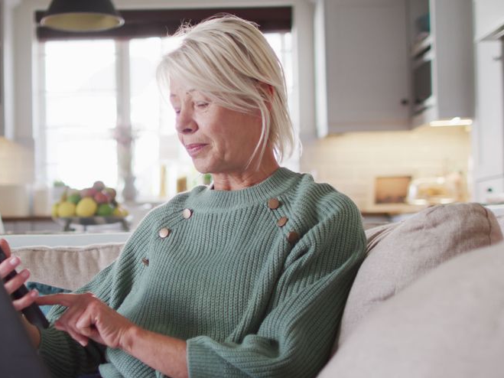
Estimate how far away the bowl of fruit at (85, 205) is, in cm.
383.2
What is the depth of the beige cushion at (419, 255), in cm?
126.6
